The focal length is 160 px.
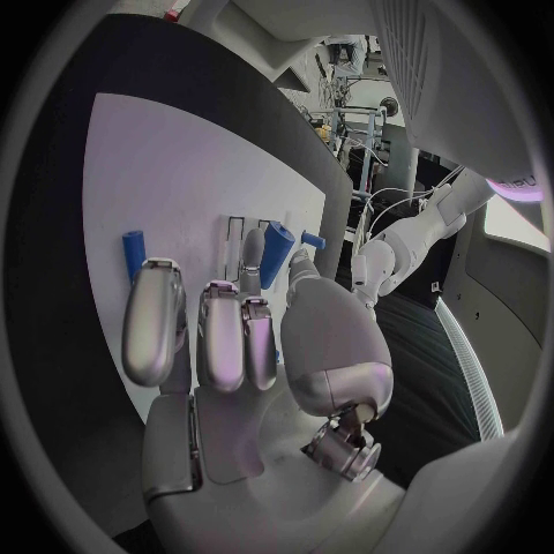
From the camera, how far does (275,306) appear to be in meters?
0.266

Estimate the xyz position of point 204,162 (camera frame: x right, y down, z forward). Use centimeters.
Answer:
(-5.6, -7.5, 10.7)

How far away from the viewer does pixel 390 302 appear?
191.7 centimetres

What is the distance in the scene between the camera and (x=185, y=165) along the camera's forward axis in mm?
96

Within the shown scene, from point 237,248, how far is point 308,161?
0.188 metres

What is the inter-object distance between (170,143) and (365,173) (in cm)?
146.3

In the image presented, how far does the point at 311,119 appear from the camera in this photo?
1.319 metres

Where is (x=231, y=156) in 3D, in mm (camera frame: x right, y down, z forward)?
(-39, -89, 125)

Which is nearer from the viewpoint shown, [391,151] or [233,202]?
[233,202]

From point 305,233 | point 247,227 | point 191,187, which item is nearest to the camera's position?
point 191,187

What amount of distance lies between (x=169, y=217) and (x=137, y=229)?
25 mm

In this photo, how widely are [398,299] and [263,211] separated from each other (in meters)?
2.787

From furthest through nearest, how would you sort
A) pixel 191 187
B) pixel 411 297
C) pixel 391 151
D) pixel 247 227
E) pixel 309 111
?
pixel 411 297
pixel 309 111
pixel 391 151
pixel 247 227
pixel 191 187

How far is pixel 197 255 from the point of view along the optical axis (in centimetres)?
12.8

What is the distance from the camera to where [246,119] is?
0.406ft

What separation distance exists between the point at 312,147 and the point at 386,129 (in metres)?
1.493

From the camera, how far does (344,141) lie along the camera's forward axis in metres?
1.251

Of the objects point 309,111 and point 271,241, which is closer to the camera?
point 271,241

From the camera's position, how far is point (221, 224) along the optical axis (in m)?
0.139

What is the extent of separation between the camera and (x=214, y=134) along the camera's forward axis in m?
0.105

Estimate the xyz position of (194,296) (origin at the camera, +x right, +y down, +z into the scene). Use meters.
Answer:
(-0.074, 0.015, 0.135)

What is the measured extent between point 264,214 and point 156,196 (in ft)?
0.399

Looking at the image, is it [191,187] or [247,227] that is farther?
[247,227]
